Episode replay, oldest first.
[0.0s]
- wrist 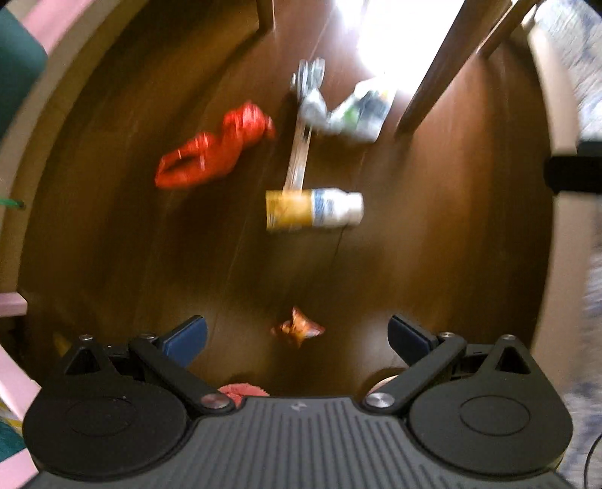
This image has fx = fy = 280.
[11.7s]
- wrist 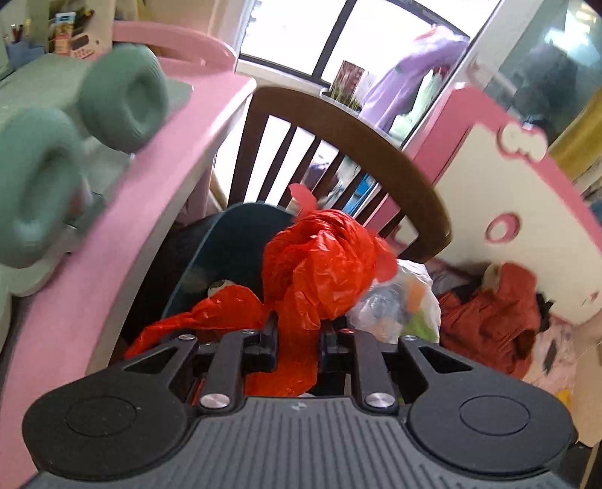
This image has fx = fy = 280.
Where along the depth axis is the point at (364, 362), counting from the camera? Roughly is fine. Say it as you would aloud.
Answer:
Eight centimetres
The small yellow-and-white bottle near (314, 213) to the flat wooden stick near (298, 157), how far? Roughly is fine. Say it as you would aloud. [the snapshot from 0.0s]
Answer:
Ten centimetres
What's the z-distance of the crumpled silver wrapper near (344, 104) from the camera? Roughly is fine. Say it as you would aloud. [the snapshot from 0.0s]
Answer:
Forty-two centimetres
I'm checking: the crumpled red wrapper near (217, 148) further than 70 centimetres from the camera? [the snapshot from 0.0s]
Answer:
No
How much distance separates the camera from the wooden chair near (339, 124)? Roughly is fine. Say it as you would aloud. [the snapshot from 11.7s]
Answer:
Forty-seven centimetres
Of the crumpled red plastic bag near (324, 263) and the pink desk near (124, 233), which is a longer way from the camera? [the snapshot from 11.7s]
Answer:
The pink desk
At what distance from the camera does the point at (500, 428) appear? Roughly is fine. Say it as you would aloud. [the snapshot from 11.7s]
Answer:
Four centimetres
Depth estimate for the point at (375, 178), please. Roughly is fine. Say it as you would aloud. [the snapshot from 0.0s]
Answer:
Forty-four centimetres
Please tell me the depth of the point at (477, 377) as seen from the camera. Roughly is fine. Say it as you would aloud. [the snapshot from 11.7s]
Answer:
Six centimetres
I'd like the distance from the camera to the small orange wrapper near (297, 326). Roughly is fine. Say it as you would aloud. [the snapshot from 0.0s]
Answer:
Forty-one centimetres
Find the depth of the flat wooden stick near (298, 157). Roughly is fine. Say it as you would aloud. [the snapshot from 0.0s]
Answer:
Forty-three centimetres
